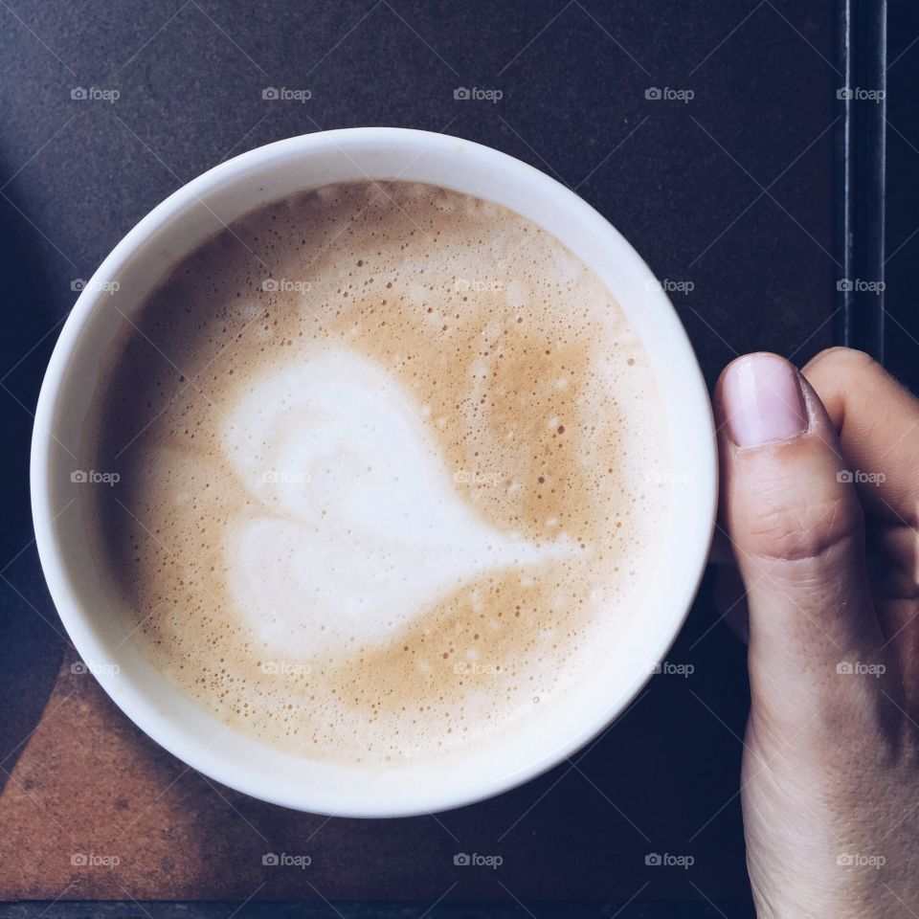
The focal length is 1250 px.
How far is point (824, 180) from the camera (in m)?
0.225
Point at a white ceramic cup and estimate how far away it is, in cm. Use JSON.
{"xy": [151, 271], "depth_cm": 19.4}
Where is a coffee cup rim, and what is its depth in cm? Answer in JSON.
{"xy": [59, 395], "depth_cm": 18.8}
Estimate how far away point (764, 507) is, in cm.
20.1
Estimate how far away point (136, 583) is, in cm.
20.0
